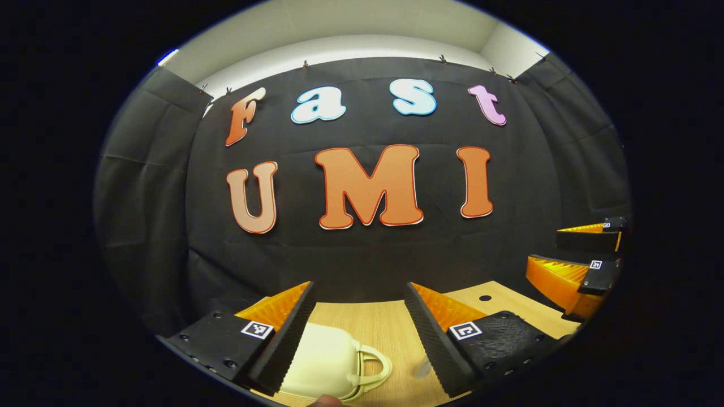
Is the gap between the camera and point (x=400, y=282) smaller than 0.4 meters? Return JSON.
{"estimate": false}

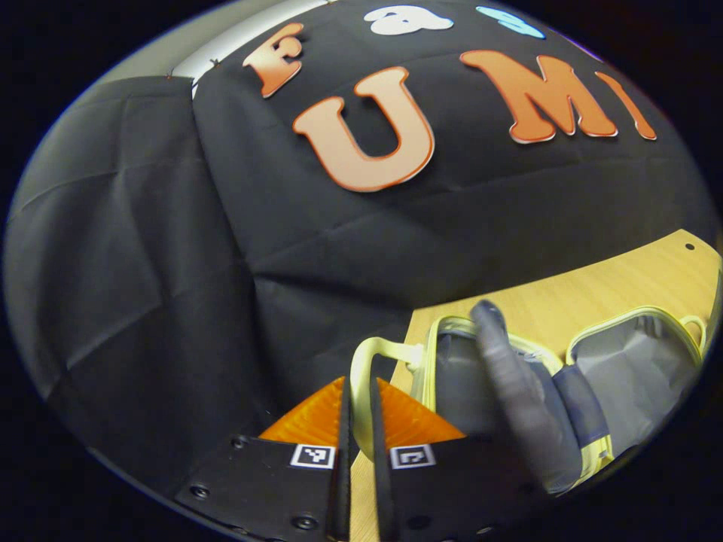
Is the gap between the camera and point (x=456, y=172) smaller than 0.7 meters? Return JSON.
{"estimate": true}

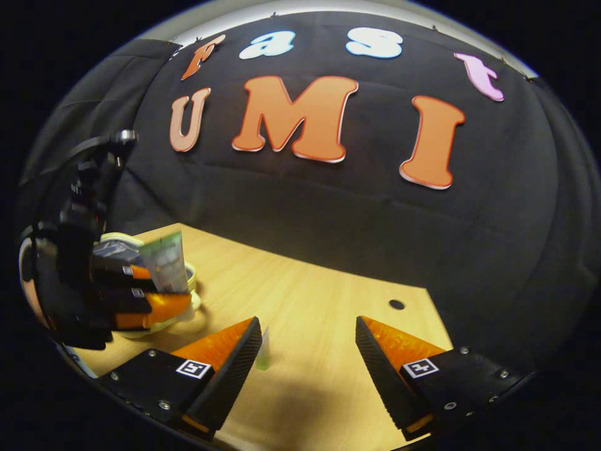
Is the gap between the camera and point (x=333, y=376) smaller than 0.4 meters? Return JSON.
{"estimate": true}

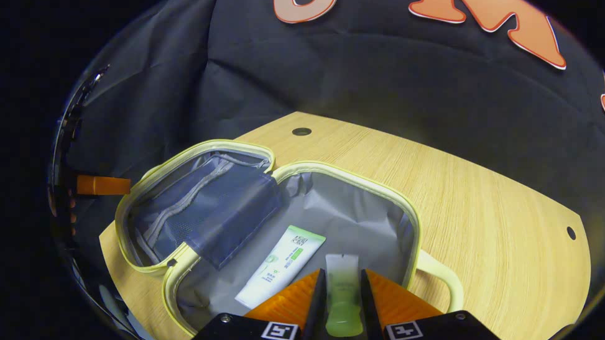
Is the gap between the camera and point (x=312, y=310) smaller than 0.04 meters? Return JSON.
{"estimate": false}

